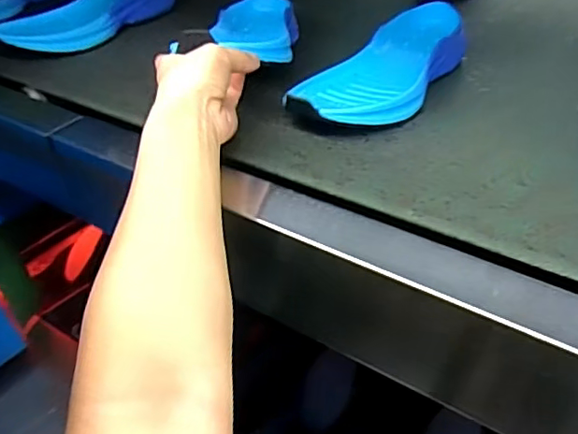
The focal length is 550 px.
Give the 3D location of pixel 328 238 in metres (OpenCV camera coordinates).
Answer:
(0.026, 0.014, 0.348)

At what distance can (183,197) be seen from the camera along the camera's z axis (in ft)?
1.08

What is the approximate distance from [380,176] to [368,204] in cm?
3.7

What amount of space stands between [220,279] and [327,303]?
0.322 ft

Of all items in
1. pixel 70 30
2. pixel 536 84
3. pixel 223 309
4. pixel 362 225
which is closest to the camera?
pixel 223 309

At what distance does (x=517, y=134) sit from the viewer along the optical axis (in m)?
0.44

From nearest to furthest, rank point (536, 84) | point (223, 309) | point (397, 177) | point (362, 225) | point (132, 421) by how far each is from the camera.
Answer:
point (132, 421) → point (223, 309) → point (362, 225) → point (397, 177) → point (536, 84)

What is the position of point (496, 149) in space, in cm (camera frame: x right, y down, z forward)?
(16.4, -5.3, 42.9)

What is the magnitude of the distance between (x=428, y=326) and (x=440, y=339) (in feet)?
0.06

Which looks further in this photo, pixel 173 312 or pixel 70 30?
pixel 70 30

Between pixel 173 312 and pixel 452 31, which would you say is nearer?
pixel 173 312

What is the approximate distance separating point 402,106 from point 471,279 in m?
0.21

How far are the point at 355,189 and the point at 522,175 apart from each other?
0.399ft

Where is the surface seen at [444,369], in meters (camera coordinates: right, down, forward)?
(0.157, 0.154, 0.529)

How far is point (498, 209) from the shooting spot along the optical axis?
1.191 ft

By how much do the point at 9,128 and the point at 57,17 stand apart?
23.1cm

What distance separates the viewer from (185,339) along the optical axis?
262mm

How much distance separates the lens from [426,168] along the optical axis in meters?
0.41

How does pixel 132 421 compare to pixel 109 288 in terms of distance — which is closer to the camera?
pixel 132 421

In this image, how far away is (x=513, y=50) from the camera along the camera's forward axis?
586 millimetres

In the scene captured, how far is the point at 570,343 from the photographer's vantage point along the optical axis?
25.7 cm

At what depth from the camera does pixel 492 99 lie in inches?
19.62

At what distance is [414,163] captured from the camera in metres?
0.42
